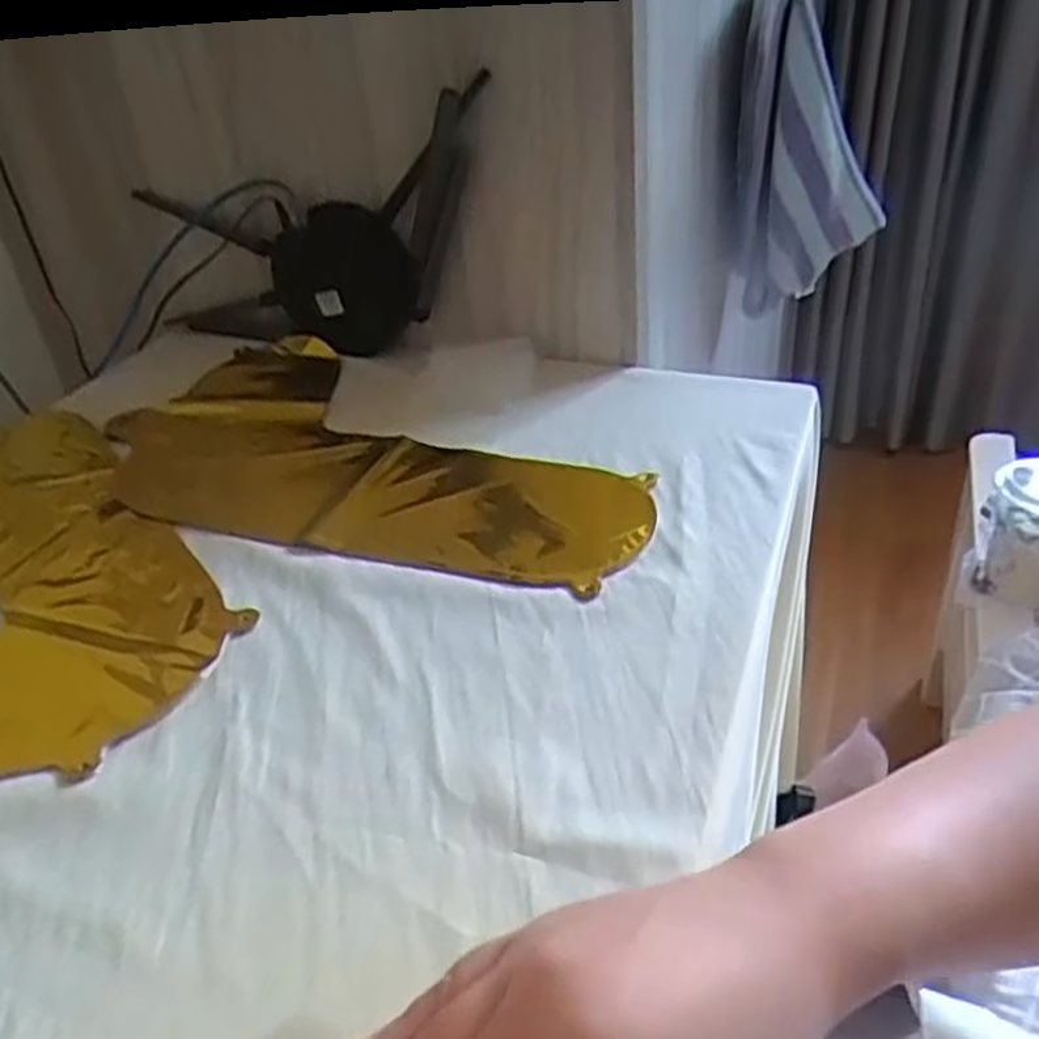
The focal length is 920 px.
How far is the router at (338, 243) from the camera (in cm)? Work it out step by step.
Edge pixels: (133, 196), (490, 73)
True span ~ 28.6 cm
Span in the image = sqrt((490 - 133)**2 + (196 - 73)**2) = 378 px
Distance = focal length * true span / span in the image = 920 * 28.6 / 378 = 69.6 cm
